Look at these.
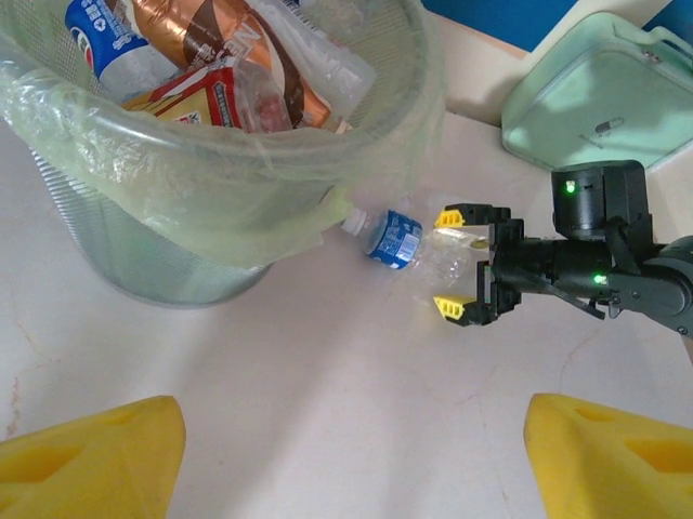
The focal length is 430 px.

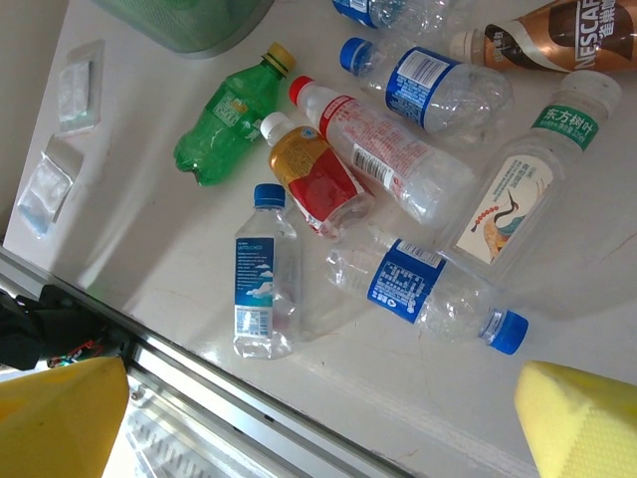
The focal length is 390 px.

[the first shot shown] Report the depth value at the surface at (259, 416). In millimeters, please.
Around 407 mm
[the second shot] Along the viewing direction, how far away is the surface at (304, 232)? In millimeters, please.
Around 396 mm
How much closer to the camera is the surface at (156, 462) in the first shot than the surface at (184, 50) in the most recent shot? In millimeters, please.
383 mm
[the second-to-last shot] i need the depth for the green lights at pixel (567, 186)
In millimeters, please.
Around 373 mm
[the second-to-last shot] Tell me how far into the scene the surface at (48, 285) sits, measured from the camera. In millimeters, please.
Around 385 mm
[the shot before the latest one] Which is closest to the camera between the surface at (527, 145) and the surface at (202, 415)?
The surface at (202, 415)
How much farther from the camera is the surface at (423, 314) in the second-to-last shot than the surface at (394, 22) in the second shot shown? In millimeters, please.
198 mm
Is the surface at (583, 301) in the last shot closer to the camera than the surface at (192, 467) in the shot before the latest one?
Yep
